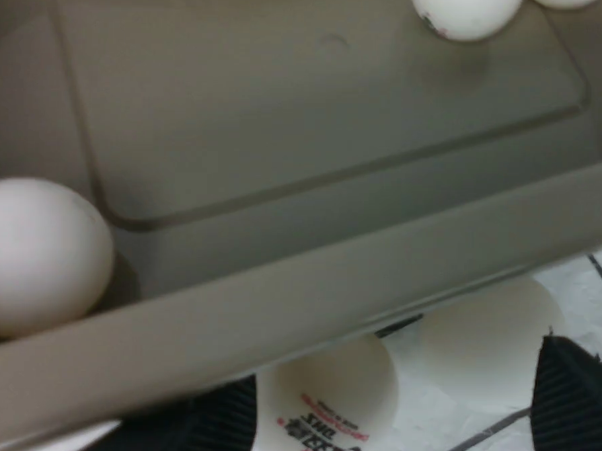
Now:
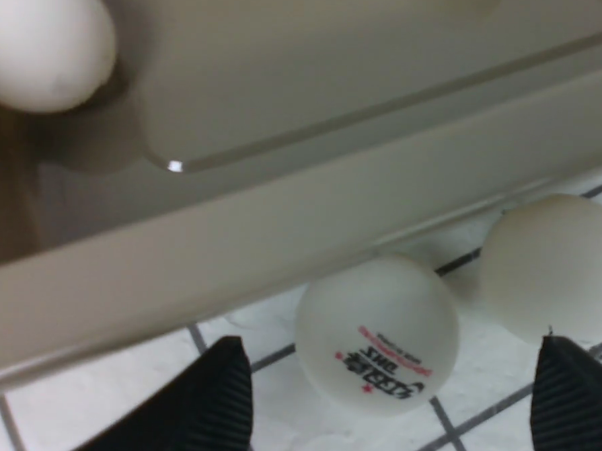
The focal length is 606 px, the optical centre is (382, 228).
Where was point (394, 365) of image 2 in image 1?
[332, 431]
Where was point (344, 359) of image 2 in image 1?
[285, 425]
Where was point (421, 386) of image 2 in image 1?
[358, 450]
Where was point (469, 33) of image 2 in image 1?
[423, 103]
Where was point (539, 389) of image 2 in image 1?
on the gripper
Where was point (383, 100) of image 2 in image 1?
[339, 163]
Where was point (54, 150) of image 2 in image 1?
hidden
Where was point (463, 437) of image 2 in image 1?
out of view
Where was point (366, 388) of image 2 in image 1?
out of view
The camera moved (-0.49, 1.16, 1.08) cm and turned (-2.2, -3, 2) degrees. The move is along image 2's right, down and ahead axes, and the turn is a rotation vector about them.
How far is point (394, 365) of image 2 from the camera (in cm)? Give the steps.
In image 1: (332, 431)
Lens distortion: small
Without the rotation = (332, 431) rotated by (2.2, 3, -2) degrees = (371, 406)
Shift in y = 406 - 365 = 41 px
Pixels from centre = 406 - 228 = 178 px
Depth = (focal length × move down - pixels from centre × move ahead) / shift = (606 × 1.16 - 178 × 1.08) / 41 = (702.96 - 192.24) / 41 = 510.72 / 41 = 12.5 cm
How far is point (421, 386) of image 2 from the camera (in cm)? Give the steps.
In image 1: (358, 450)
Lens distortion: small
Without the rotation = (358, 450) rotated by (2.2, 3, -2) degrees = (397, 424)
Shift in y = 424 - 386 = 38 px
Pixels from centre = 424 - 228 = 196 px
Depth = (focal length × move down - pixels from centre × move ahead) / shift = (606 × 1.16 - 196 × 1.08) / 38 = (702.96 - 211.68) / 38 = 491.28 / 38 = 12.9 cm
